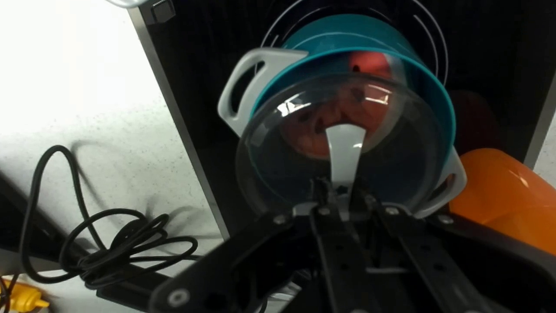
Question: For the spot at (183, 108) and the spot at (177, 246), whose distance to the camera is larger?
[A] the spot at (183, 108) [B] the spot at (177, 246)
Answer: B

Question: So how far away from us is the spot at (204, 300) in this picture?
[A] 2.1 inches [B] 3.3 inches
Answer: B

Question: how far is the spot at (177, 246) from the spot at (223, 71) in real life
[A] 3.0 inches [B] 1.7 inches [C] 5.4 inches [D] 9.6 inches
Answer: D

